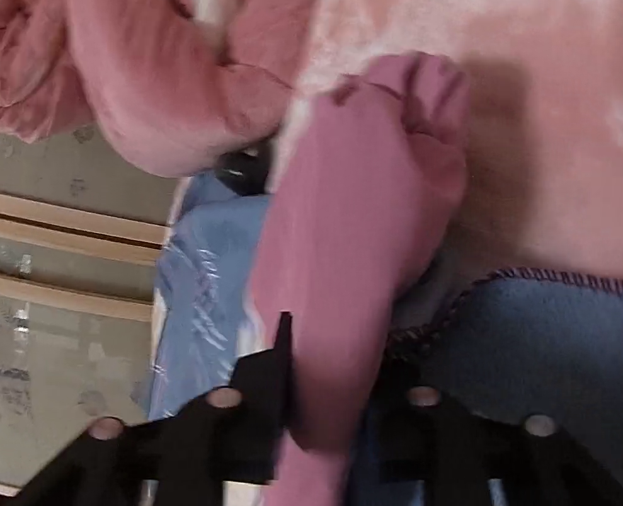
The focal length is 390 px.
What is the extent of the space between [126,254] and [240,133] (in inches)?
32.64

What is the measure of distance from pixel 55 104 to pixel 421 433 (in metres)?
0.647

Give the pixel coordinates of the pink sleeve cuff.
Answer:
(361, 205)

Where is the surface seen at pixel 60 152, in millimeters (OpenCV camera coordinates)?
(-689, -261, 873)

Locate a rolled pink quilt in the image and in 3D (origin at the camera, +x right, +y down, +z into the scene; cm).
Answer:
(128,21), at (-21.3, -25.8, 34.9)

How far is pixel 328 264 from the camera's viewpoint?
0.099 metres

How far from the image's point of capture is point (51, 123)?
0.505 metres

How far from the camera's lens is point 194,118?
349 millimetres

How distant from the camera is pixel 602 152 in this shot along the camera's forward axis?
91 mm

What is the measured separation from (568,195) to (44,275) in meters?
1.180

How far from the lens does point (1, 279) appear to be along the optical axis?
2.746ft

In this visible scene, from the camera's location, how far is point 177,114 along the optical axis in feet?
1.150

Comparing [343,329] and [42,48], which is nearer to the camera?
[343,329]

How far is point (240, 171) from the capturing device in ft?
1.153

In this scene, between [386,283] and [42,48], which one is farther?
[42,48]

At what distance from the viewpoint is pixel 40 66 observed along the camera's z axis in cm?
42.6

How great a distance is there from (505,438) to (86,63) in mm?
518

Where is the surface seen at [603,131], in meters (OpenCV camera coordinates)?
(0.090, -0.036, 0.090)

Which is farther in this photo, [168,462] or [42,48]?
[42,48]
